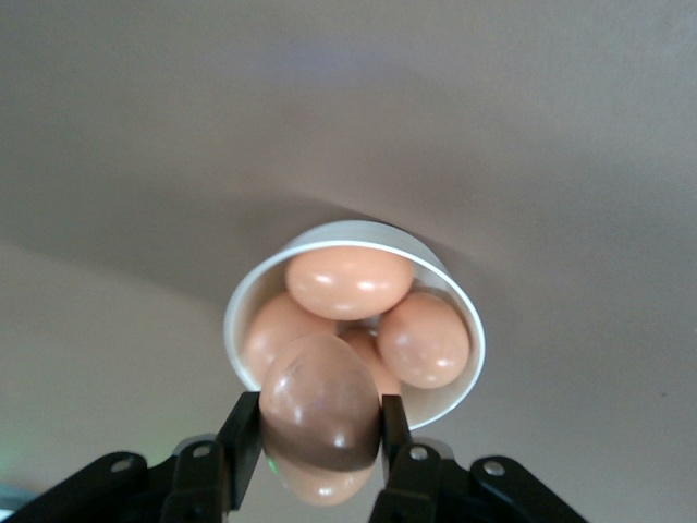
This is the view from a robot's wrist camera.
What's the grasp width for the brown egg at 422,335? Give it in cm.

Close to 4.0 cm.

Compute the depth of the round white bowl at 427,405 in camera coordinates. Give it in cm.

Estimated at 21.2 cm.

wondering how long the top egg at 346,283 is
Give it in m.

That's around 0.056 m.

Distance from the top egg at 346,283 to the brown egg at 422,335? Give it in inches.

My estimate is 1.6 in.

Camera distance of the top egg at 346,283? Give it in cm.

18.3 cm.

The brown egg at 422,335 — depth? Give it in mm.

It's about 189 mm away.

